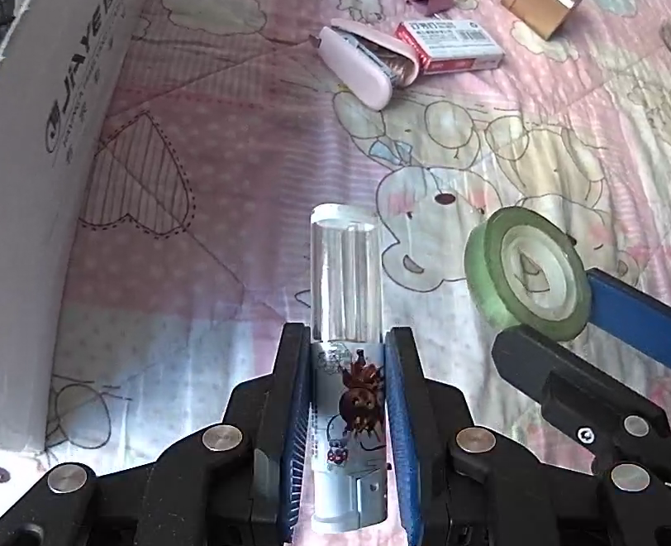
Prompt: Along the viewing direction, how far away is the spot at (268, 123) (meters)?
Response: approximately 0.256 m

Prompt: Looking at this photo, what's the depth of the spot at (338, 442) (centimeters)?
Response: approximately 11.5 cm

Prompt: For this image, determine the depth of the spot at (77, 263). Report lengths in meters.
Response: approximately 0.204 m

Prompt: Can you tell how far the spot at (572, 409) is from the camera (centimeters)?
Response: approximately 11.7 cm

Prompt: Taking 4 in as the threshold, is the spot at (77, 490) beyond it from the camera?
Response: no

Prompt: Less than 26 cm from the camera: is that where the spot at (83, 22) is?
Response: yes

